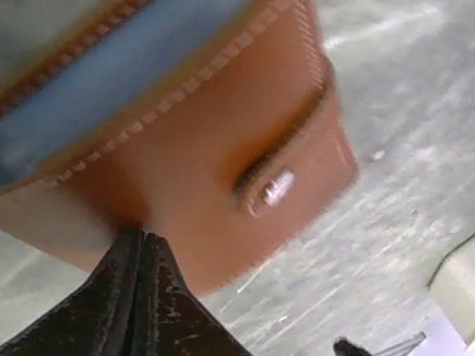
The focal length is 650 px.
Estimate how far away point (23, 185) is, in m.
0.115
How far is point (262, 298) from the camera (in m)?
0.322
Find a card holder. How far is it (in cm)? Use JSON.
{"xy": [161, 129], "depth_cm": 11.7}
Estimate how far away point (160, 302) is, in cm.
9.9
